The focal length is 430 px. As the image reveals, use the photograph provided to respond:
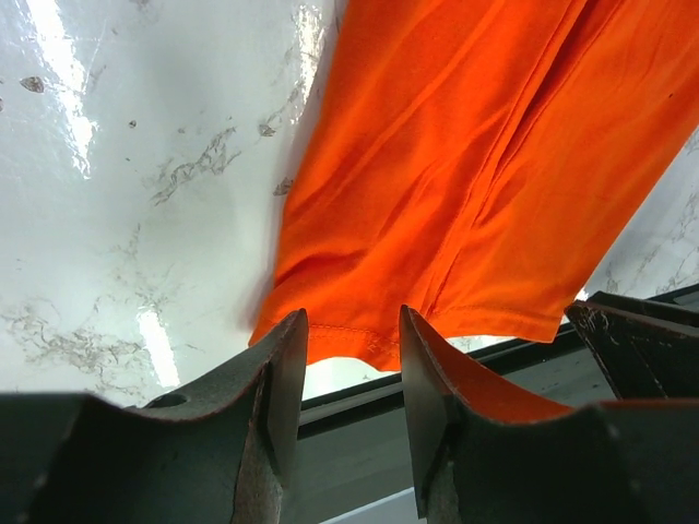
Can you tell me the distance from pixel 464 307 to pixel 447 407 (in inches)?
7.30

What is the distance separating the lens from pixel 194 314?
0.193 meters

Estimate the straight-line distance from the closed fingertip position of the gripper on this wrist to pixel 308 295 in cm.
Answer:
5.0

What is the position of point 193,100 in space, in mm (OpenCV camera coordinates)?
(-55, -55, 144)

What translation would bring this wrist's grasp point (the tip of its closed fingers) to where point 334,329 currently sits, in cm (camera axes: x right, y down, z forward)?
(-0.9, 1.4, 6.7)

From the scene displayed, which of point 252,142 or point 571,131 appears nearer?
point 252,142

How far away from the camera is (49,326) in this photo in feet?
0.557

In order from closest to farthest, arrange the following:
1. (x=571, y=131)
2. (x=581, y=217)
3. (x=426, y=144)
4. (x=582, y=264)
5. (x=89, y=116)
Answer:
(x=89, y=116)
(x=426, y=144)
(x=571, y=131)
(x=581, y=217)
(x=582, y=264)

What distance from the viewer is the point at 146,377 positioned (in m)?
0.203

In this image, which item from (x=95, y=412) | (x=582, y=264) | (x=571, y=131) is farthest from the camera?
(x=582, y=264)

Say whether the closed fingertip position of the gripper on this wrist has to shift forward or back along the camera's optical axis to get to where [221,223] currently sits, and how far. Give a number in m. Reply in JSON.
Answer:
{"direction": "forward", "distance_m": 0.024}

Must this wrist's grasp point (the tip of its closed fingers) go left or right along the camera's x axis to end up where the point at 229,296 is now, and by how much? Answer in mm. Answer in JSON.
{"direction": "left", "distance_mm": 55}

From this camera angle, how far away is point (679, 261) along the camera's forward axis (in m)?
0.334

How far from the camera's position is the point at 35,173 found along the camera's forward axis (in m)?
0.138

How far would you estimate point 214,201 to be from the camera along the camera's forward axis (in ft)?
0.546

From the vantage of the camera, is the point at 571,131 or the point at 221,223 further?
the point at 571,131

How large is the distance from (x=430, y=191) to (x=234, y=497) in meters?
0.158

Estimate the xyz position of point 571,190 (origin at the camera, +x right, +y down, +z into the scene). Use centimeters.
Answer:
(11.9, -4.1, 23.5)

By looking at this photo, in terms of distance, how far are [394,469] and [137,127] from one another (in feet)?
1.011

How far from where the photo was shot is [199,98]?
0.474ft

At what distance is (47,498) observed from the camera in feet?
0.099

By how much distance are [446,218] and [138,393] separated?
171 millimetres

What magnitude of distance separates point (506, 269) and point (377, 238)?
0.095 m

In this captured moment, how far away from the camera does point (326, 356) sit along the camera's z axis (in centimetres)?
22.3

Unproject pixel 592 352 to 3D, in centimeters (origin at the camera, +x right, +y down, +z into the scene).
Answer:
(14.8, 5.5, 26.6)

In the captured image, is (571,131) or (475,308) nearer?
(571,131)

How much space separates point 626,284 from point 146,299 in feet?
1.070
